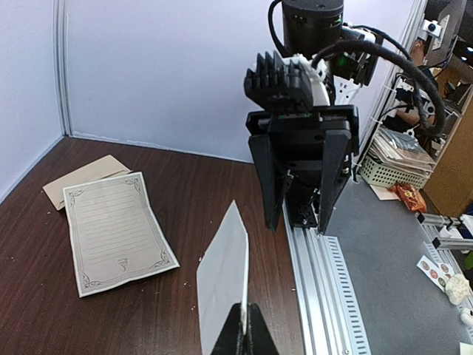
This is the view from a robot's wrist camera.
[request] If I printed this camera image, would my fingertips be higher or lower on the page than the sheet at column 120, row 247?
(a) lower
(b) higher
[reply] a
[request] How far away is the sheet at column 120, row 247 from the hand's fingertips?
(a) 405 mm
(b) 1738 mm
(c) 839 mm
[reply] a
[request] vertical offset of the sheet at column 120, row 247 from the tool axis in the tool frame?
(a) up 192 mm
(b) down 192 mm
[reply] b
